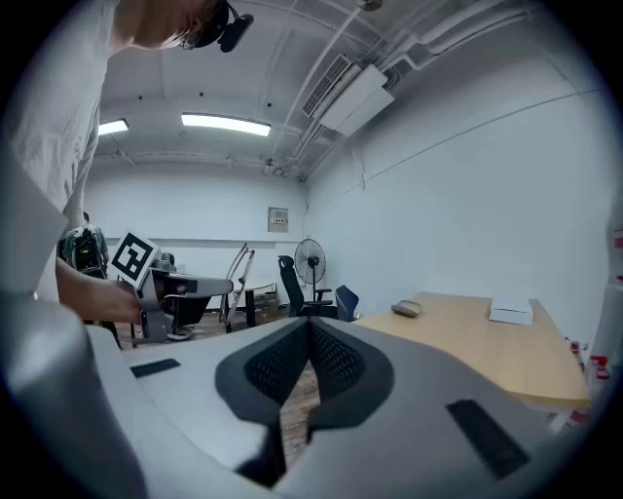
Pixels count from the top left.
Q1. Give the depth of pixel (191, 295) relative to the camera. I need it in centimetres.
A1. 18.0 centimetres

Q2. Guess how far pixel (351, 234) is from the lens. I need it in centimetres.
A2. 208.4 centimetres

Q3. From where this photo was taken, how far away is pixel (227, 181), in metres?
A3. 2.682 metres

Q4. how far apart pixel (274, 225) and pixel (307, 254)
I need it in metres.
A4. 1.039 metres

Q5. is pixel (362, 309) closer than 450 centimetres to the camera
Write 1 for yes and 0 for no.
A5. 1

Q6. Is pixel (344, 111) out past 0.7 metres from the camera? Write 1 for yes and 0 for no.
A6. 1

